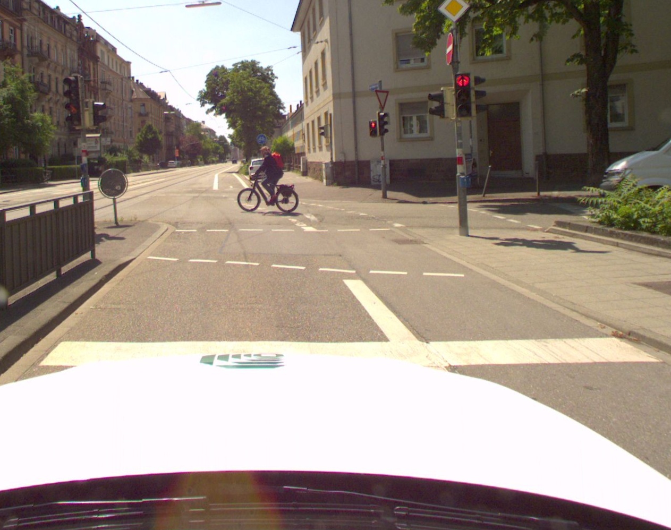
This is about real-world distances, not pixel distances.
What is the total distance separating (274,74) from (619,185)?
5597cm

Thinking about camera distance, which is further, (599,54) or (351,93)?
(351,93)

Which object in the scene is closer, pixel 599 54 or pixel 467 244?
pixel 467 244

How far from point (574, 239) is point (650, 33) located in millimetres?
13859

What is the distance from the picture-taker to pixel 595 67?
16738 millimetres

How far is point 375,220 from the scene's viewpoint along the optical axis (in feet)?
41.5

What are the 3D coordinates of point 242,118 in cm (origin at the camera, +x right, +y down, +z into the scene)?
(-940, -1431, 4938)

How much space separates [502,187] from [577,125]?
4054 mm

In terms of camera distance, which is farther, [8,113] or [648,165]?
[8,113]

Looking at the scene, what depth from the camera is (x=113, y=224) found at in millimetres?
11183

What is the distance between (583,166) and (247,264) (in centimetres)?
1723

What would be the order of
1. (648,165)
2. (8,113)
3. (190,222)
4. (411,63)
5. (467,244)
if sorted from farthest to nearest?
(8,113) → (411,63) → (190,222) → (648,165) → (467,244)

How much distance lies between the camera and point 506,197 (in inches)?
668

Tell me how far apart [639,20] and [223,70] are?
4821 centimetres

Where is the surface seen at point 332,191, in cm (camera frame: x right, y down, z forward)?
(-26, -299, 2156)

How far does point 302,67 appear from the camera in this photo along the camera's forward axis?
1314 inches

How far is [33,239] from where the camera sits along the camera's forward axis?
5.18m

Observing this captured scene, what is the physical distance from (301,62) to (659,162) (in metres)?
26.5

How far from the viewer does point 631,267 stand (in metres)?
7.51

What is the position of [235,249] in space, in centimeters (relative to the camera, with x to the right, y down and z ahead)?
(-175, -23, 870)

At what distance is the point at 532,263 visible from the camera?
25.9 ft

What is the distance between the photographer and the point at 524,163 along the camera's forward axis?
22.1 meters

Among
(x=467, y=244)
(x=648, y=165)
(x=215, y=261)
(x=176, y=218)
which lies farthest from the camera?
(x=176, y=218)
